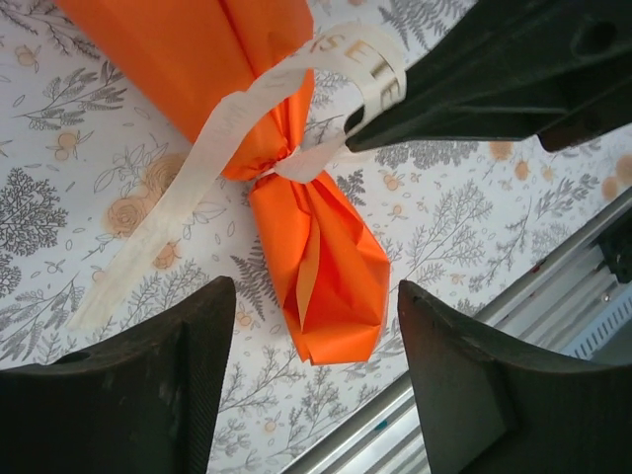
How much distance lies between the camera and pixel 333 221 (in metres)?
0.276

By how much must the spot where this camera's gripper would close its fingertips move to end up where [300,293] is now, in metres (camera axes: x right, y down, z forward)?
(-0.009, 0.018, 0.103)

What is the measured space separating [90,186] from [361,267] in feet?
0.679

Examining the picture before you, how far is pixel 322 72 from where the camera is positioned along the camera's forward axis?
343 mm

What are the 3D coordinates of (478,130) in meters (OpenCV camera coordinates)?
(0.067, -0.043, 0.156)

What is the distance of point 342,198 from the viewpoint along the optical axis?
28.8 cm

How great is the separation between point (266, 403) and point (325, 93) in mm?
274

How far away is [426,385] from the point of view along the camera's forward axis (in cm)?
10.9

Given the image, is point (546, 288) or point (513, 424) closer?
point (513, 424)

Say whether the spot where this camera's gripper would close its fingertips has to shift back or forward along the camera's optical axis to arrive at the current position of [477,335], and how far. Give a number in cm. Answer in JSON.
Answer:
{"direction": "back", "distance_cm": 6.1}

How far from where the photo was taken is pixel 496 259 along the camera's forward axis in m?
0.408

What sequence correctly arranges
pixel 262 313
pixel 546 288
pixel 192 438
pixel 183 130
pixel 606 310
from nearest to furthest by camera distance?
pixel 192 438
pixel 183 130
pixel 262 313
pixel 546 288
pixel 606 310

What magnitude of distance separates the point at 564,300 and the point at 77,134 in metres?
0.512

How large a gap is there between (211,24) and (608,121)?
212 mm

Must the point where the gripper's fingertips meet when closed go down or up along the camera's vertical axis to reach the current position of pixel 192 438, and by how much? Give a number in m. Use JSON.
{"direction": "down", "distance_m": 0.034}

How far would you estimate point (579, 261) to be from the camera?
0.450m

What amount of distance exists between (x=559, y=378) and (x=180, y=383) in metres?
0.077

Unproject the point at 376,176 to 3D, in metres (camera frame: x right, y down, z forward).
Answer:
(0.060, -0.057, 0.361)

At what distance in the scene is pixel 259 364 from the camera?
12.78 inches

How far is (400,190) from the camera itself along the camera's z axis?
37.0cm

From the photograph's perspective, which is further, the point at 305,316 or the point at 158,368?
the point at 305,316

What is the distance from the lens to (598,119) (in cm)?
13.6

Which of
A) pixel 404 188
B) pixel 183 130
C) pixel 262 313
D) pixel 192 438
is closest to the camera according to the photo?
pixel 192 438

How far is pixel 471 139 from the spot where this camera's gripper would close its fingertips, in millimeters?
87

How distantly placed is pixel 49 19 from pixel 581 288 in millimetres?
577

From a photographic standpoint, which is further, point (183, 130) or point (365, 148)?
point (183, 130)

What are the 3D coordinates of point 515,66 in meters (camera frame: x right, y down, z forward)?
(0.059, -0.050, 0.111)
